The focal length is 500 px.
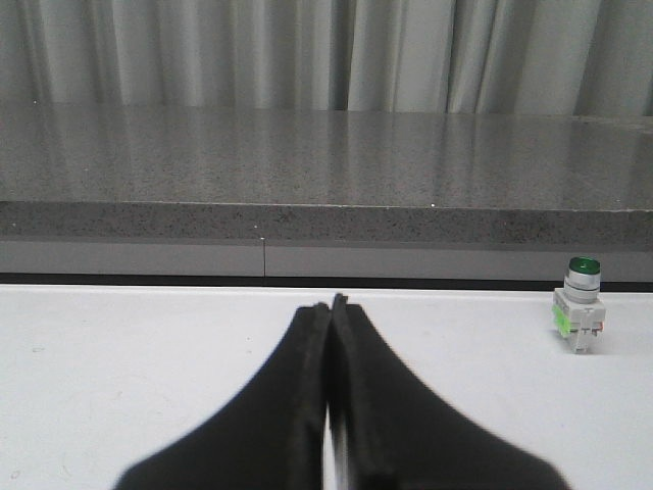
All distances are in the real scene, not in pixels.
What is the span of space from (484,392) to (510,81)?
2.961ft

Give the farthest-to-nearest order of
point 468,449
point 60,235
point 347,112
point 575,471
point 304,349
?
point 347,112 > point 60,235 > point 575,471 > point 304,349 > point 468,449

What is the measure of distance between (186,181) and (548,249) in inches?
15.91

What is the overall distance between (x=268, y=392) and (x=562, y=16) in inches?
47.56

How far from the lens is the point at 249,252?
1.777 feet

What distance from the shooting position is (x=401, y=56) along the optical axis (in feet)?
3.49

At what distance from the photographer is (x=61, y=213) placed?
508 mm

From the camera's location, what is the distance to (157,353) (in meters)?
0.43

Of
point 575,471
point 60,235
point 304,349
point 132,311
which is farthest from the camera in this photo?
point 60,235

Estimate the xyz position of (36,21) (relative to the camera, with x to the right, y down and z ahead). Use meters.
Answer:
(-0.607, -0.418, 1.051)

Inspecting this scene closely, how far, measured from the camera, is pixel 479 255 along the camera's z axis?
54.1cm

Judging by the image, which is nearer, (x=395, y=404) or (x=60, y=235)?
(x=395, y=404)

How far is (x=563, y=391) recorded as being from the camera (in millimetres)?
398

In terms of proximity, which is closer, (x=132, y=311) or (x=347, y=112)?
(x=132, y=311)

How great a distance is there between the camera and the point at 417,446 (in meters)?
0.06

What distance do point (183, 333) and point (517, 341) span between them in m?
0.31

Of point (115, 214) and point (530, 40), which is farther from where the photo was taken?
point (530, 40)

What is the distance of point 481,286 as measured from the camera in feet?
1.83

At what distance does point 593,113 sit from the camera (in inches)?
46.39

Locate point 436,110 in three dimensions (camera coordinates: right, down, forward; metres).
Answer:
(0.235, -0.241, 1.085)

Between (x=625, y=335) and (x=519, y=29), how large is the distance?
80.4cm

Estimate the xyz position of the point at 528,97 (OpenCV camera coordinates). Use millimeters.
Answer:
(457, -284, 1147)

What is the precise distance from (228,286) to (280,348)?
469 millimetres
